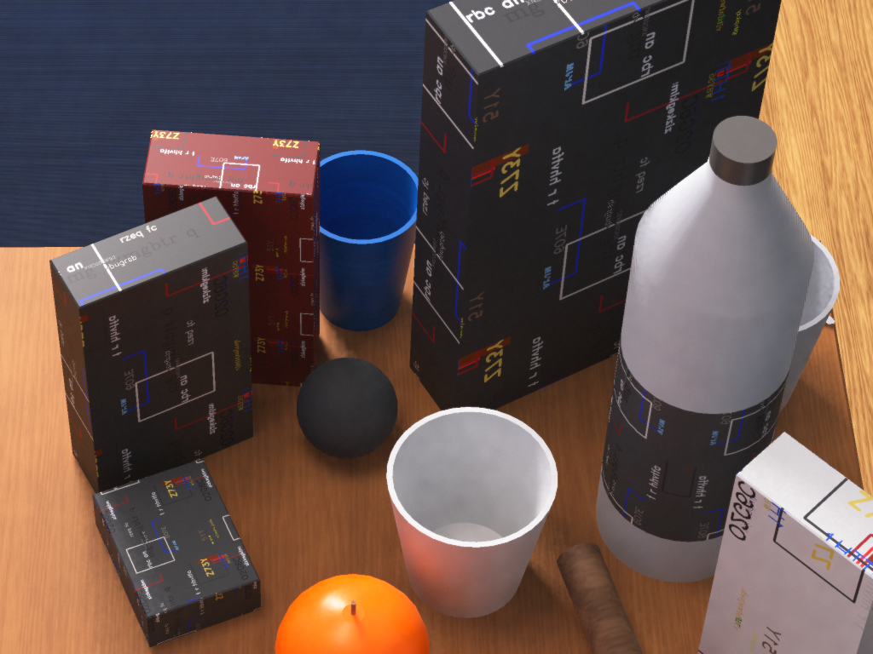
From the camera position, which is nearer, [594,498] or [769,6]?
[769,6]

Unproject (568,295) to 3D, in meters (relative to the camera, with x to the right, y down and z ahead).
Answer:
(0.073, -0.018, 1.481)

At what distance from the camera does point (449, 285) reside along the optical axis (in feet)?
4.714

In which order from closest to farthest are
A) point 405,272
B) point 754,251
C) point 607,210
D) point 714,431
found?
point 754,251, point 714,431, point 607,210, point 405,272

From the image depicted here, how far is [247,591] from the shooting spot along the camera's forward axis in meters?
1.420

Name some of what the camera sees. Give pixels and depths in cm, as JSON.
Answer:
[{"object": "box", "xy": [156, 345], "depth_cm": 140.1}, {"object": "cup", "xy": [472, 501], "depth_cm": 146.3}]

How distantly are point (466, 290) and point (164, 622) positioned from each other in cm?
23.8

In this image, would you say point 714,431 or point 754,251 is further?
point 714,431

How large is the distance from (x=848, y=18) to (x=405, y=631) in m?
1.745

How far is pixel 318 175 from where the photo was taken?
143.4 centimetres

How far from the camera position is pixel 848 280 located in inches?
107.26

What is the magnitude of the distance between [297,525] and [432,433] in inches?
4.19

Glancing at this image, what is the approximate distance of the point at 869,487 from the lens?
8.411 feet

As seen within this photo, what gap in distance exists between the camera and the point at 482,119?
1320 millimetres

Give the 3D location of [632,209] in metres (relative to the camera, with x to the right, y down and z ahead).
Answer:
(0.107, -0.064, 1.452)

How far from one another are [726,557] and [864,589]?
9.4 centimetres

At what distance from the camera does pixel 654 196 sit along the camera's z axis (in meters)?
1.454

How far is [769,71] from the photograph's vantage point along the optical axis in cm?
290.6
